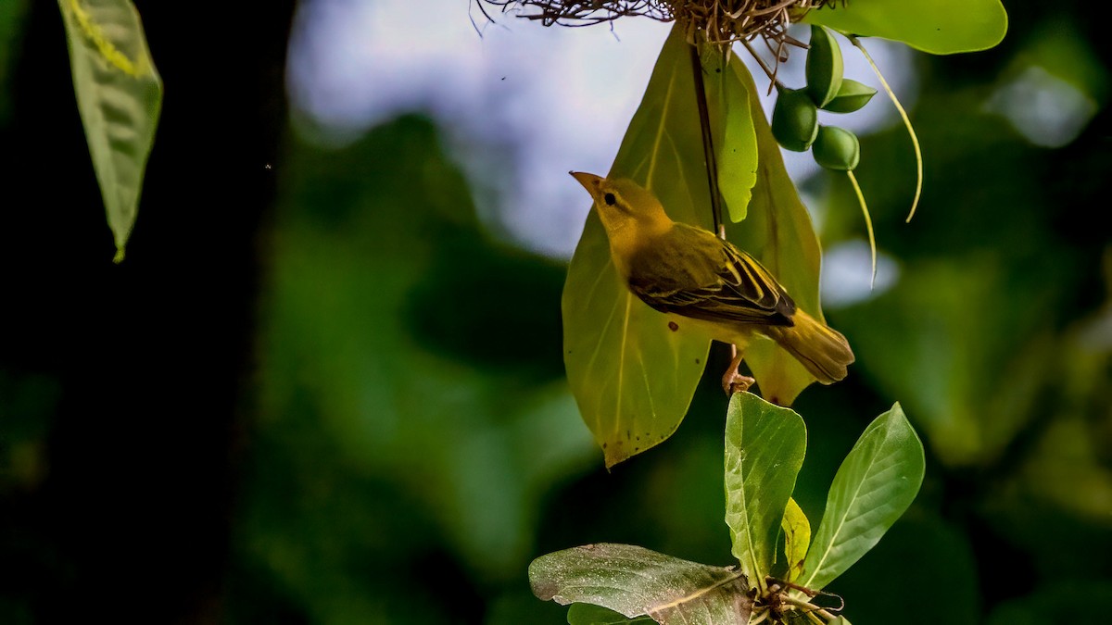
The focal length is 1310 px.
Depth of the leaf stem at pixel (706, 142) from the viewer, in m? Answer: 0.530 m
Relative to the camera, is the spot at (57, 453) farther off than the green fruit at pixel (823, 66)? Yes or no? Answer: yes
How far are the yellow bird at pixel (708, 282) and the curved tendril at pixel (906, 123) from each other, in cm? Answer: 13.9 cm
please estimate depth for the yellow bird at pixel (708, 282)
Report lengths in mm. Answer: 493 mm
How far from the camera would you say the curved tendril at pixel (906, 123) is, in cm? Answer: 56.7 cm
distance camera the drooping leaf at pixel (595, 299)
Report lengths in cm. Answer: 54.3 cm
